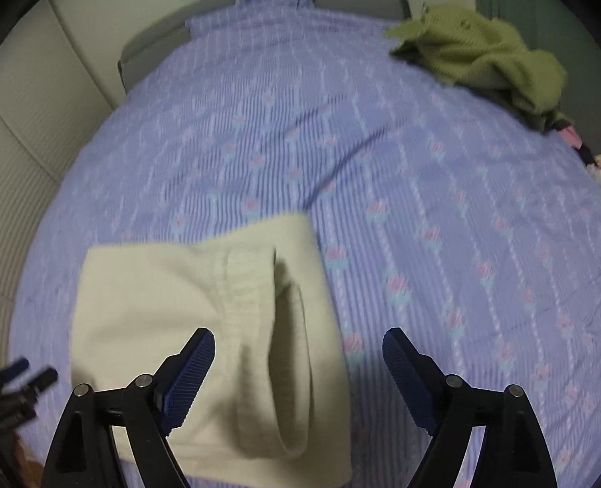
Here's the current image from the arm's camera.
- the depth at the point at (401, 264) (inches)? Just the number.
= 8.1
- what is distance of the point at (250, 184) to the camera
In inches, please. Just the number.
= 11.4
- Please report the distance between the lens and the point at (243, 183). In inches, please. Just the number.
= 11.5
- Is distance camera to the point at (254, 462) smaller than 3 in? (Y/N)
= N.
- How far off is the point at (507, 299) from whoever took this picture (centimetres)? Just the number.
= 16.2
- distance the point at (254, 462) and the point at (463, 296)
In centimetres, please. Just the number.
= 21.5
